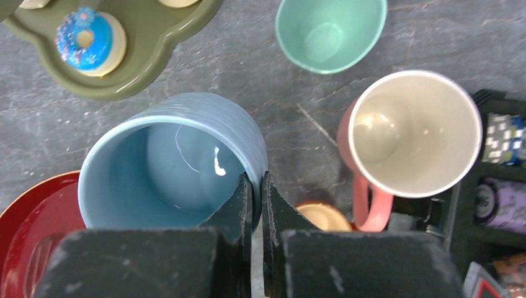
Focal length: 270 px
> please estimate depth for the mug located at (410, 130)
about 23.6 cm
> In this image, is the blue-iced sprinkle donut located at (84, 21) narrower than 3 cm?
no
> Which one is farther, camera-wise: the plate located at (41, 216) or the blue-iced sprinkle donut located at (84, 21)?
the plate
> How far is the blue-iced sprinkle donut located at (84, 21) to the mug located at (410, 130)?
about 33.4 cm
